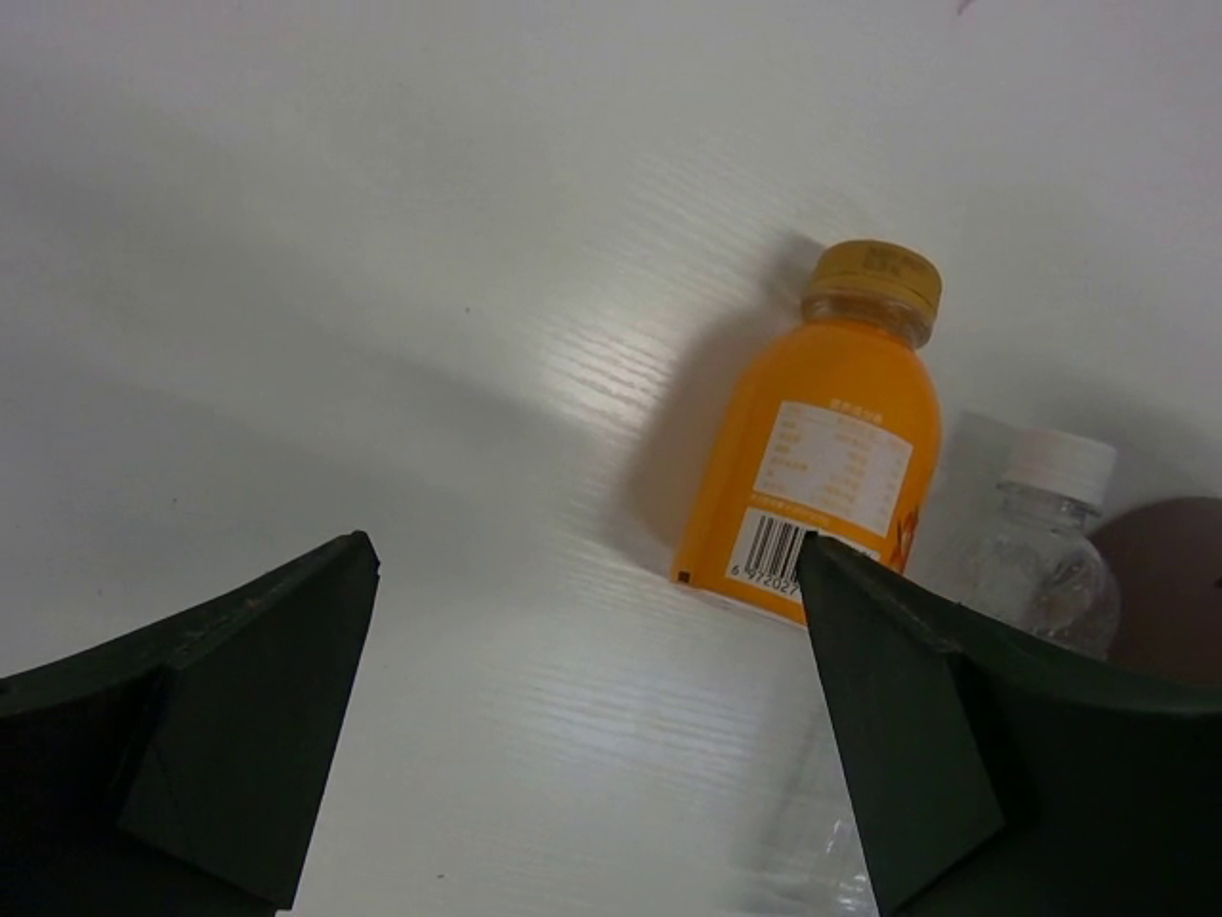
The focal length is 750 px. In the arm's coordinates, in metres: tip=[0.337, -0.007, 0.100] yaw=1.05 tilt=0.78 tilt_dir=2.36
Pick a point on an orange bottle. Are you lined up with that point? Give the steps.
Orange bottle: at (829, 440)
Where the gripper would land, going straight down: (522, 481)
Error right in the image ≈ 0.073 m
Error up in the image ≈ 0.017 m
Image right, in the arm's axes = (cos(yaw), sin(yaw)) = (cos(1.05), sin(1.05)) = (0.498, 0.867)
Image up, in the arm's axes = (-sin(yaw), cos(yaw)) = (-0.867, 0.498)
Move = error right * image right + error up * image up = 0.073 * (0.498, 0.867) + 0.017 * (-0.867, 0.498) = (0.022, 0.072) m
New position = tip + move = (0.337, -0.007) + (0.022, 0.072) = (0.359, 0.065) m
Distance to move = sqrt(0.022^2 + 0.072^2) = 0.075 m
Lined up (within 0.02 m)? 0.075 >= 0.02, so no
